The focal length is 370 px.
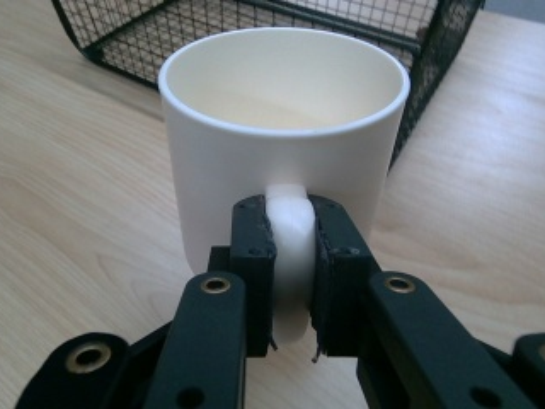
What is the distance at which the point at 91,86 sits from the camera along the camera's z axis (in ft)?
1.118

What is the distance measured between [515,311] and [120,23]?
45.3 centimetres

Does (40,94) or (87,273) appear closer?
(87,273)

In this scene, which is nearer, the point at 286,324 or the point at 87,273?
the point at 286,324

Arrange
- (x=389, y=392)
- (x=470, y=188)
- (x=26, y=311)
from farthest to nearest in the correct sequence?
(x=470, y=188)
(x=26, y=311)
(x=389, y=392)

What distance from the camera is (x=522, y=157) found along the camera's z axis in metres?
0.290

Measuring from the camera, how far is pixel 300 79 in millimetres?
170

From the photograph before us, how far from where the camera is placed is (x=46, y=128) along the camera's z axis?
0.304 metres

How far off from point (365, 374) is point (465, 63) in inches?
14.91

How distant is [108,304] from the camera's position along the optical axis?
0.212 metres

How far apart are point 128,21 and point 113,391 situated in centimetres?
44.5

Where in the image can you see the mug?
(281,128)

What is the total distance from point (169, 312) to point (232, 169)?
0.144 meters

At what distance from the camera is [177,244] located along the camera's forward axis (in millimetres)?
237

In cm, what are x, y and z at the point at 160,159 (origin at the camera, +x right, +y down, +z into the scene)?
(-8.7, -3.5, 28.4)

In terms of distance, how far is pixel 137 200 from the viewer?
0.259m

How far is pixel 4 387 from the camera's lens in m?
0.184

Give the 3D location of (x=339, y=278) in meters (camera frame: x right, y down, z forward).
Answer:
(0.013, 0.015, 0.073)
